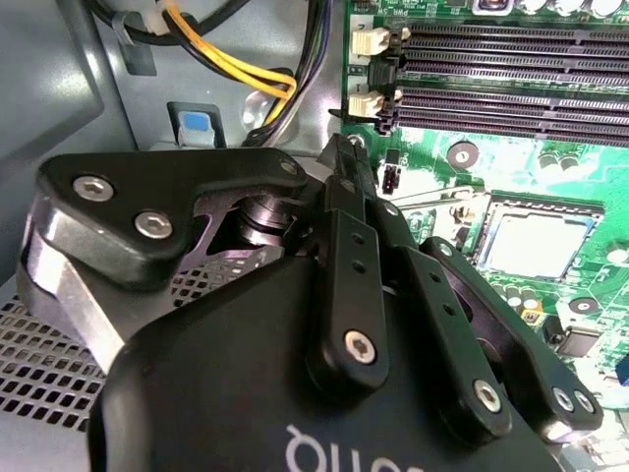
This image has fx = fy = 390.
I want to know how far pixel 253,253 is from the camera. 11.6 centimeters
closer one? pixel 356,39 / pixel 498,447 pixel 498,447
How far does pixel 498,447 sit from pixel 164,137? 18.6 centimeters
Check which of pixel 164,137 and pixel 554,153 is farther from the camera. pixel 164,137
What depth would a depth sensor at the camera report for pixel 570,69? 12.3 centimeters
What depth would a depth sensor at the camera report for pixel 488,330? 11.1 centimeters
